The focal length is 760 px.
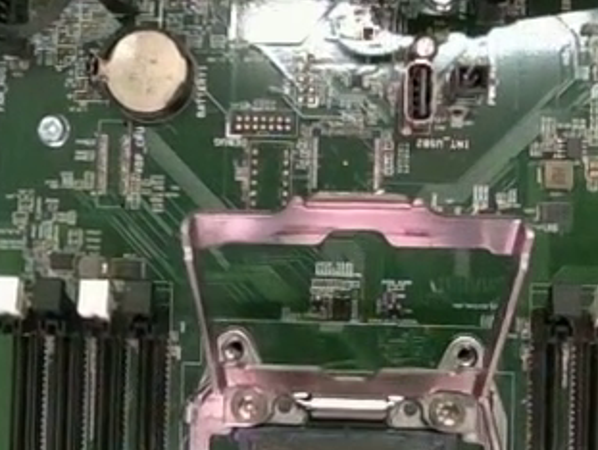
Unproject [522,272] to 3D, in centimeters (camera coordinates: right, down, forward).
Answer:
(5.3, 1.1, 18.0)

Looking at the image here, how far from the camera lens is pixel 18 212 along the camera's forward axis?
0.622ft

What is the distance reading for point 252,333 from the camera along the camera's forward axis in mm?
185

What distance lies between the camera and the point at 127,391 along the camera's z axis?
18.3cm

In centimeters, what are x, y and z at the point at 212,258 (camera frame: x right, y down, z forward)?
(-2.1, 0.8, 18.4)

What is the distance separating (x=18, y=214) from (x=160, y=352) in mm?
49

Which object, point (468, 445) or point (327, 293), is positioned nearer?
point (468, 445)

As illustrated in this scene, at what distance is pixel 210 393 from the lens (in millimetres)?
182

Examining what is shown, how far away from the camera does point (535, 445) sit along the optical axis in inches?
6.97

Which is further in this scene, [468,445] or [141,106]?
[141,106]

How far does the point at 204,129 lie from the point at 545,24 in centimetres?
8.7

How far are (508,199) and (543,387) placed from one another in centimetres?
4.6

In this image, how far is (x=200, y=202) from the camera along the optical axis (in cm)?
18.8

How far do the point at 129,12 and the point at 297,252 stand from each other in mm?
73

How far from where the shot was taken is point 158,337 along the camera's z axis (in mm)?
184

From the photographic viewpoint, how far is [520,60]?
0.606 ft

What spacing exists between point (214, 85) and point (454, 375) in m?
0.091

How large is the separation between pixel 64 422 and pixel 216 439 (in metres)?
0.037

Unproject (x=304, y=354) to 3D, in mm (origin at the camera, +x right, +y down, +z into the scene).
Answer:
(1, 31, 184)

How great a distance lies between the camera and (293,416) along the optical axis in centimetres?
16.6

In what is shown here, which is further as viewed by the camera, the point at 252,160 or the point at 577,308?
the point at 252,160
